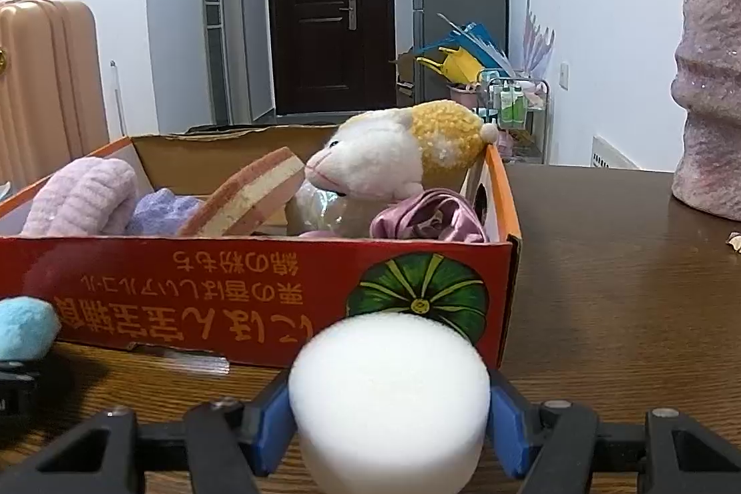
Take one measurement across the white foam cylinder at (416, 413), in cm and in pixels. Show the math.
Real size ≈ 4.8 cm
Edge pixels: (294, 413), (487, 413)
Size in the image = 487 - 294 = 193 px
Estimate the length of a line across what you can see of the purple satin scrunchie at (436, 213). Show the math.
Real size ≈ 4.8 cm
Edge pixels: (381, 212), (477, 216)
Size in the image = sqrt((477 - 381)^2 + (216 - 212)^2) = 96 px
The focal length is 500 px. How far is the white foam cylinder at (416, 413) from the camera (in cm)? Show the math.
Distance = focal length * real size / size in the image = 500 * 4.8 / 193 = 12.4 cm
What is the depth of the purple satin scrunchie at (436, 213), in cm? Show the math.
Distance = focal length * real size / size in the image = 500 * 4.8 / 96 = 25.0 cm
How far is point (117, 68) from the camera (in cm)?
238.1
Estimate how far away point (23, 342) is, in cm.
19.0
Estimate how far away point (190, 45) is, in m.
2.866
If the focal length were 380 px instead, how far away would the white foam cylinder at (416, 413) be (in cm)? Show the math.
Distance = focal length * real size / size in the image = 380 * 4.8 / 193 = 9.5 cm
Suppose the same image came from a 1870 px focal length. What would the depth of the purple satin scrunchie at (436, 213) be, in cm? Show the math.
Distance = focal length * real size / size in the image = 1870 * 4.8 / 96 = 93.5 cm
